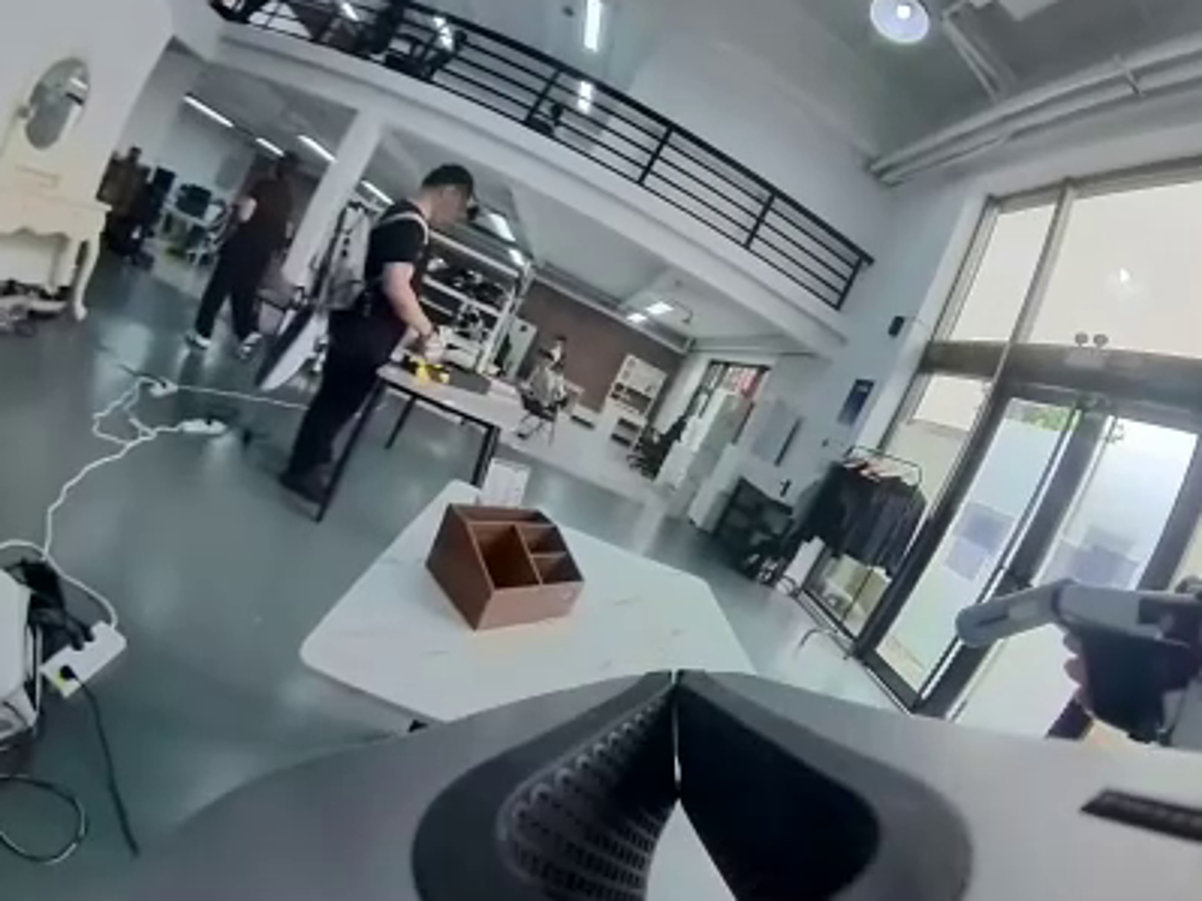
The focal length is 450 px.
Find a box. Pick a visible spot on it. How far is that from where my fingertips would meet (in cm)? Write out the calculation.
Where the fingertips would meet: at (695, 660), depth ≈ 11.0 cm
Box: at (504, 565), depth ≈ 69.7 cm
Forward = object depth - fingertip depth = 69.7 - 11.0 = 58.7 cm
Right of the fingertips ≈ -26.4 cm
Down from the fingertips ≈ 13.1 cm
Distance = √(forward² + right² + down²) = √(58.7² + (-26.4)² + 13.1²) = 65.7 cm
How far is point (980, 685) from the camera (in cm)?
236.4
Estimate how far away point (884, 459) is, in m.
3.567
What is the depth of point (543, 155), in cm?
372.9
